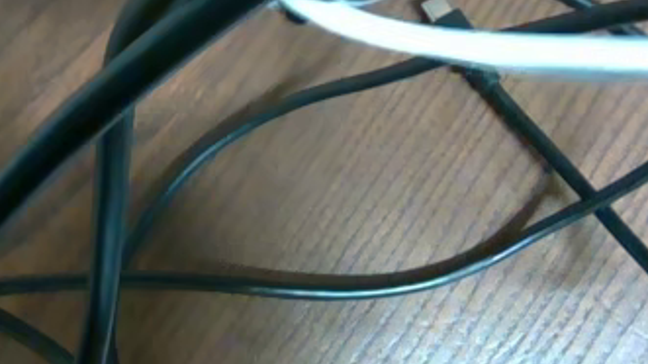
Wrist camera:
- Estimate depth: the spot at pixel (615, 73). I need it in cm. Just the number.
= 20.7
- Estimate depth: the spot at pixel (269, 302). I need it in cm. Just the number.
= 18.0
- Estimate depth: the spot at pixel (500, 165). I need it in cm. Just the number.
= 19.7
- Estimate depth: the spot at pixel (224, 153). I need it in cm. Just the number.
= 18.5
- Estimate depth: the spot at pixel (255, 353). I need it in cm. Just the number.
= 17.8
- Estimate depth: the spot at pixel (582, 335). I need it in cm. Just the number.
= 19.2
